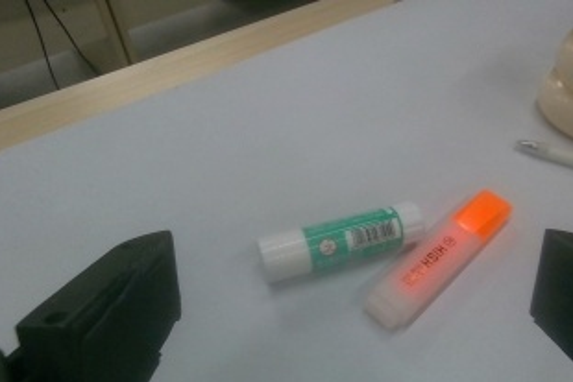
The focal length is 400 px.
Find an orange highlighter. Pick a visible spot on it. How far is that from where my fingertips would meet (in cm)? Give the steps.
Where the fingertips would meet: pixel (350, 248), depth ≈ 11.4 cm
Orange highlighter: pixel (437, 255), depth ≈ 22.8 cm
Forward = object depth − fingertip depth = 22.8 − 11.4 = 11.4 cm
Right of the fingertips ≈ 5.9 cm
Down from the fingertips ≈ 1.2 cm
Total distance = √(forward² + right² + down²) = √(11.4² + 5.9² + 1.2²) = 12.9 cm
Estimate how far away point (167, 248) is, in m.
0.084
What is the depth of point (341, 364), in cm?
20.3
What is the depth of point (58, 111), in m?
0.367
